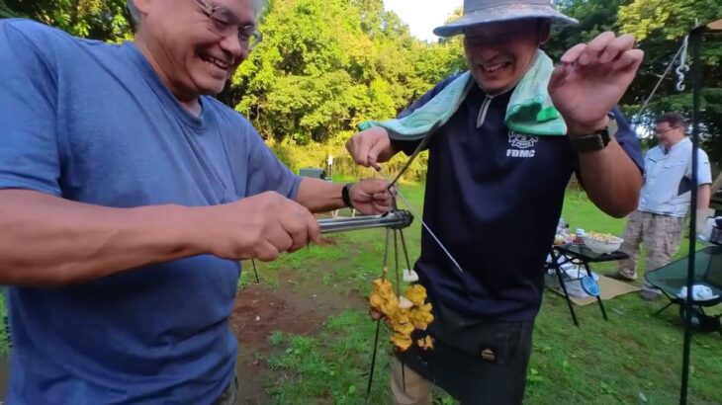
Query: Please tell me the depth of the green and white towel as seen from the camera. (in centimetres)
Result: 107.4
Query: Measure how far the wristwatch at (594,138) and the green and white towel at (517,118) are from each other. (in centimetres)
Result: 19.2
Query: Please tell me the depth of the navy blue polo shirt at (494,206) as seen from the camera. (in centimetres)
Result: 112.6
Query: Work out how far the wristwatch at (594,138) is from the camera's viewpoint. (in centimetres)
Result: 92.9
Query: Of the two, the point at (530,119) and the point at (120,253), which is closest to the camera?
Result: point at (120,253)
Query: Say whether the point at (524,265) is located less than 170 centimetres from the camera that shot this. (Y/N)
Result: Y
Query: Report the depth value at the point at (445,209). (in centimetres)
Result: 121.6
